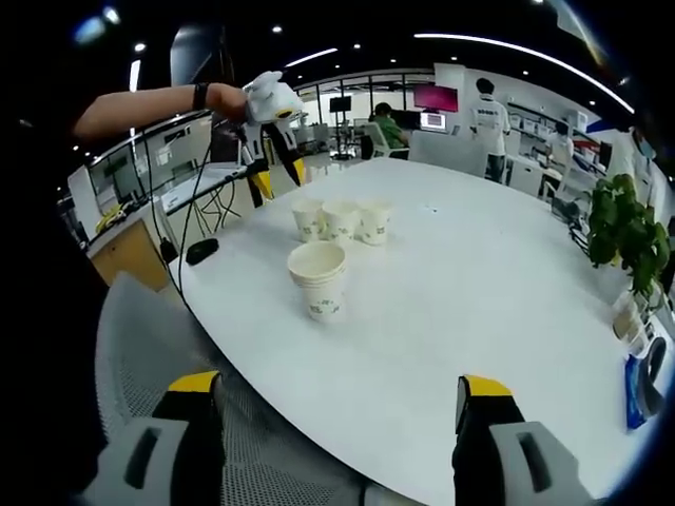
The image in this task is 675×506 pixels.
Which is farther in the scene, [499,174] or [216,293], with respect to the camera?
[499,174]

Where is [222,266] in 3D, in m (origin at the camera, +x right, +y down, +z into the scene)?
(-0.265, -0.004, 0.452)

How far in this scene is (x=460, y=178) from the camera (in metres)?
0.85

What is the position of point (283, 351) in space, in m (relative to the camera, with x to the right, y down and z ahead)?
(-0.078, 0.116, 0.286)

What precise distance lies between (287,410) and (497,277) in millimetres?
424

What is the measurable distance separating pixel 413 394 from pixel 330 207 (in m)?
0.36

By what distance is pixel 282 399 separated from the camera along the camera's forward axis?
23.1 centimetres

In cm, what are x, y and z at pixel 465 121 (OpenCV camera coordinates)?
(162.6, -188.8, 205.7)

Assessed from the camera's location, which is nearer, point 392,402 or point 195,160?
point 392,402

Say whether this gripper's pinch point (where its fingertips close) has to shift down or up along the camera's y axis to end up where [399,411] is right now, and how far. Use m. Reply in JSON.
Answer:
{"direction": "down", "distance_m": 0.109}

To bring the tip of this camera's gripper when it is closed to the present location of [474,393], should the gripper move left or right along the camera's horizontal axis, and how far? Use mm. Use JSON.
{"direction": "right", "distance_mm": 48}

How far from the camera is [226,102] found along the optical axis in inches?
9.95

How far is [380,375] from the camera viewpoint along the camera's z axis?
0.25m

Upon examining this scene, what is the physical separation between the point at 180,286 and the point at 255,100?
0.40 m

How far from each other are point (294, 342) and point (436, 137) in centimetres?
116.6

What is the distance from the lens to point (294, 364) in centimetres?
27.0

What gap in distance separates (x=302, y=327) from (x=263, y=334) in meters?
0.06

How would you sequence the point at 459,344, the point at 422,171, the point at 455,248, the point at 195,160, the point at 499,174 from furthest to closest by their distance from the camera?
the point at 195,160 > the point at 499,174 > the point at 422,171 > the point at 455,248 > the point at 459,344

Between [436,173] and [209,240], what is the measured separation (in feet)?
3.14

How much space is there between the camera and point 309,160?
4.44m

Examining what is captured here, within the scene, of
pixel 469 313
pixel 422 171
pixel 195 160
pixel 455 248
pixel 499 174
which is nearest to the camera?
pixel 469 313

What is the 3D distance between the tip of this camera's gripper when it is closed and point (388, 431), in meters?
0.15

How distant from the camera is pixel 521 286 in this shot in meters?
0.33

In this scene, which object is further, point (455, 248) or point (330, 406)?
point (455, 248)

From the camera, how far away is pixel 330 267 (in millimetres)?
300

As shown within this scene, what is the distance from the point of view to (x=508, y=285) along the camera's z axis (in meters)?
0.34

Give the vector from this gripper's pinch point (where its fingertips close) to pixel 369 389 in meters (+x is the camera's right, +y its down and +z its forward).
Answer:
(0.025, 0.090, 0.108)
